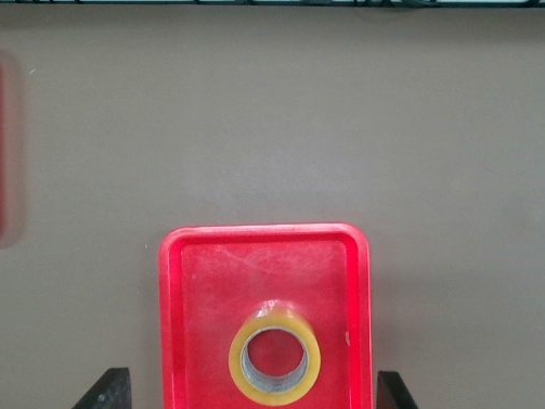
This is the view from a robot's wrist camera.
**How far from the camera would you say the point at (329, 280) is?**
0.549 meters

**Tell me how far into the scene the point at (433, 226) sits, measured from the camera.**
0.548 meters

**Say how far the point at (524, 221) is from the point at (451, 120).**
0.166 meters

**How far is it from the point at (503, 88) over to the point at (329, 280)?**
0.344 meters

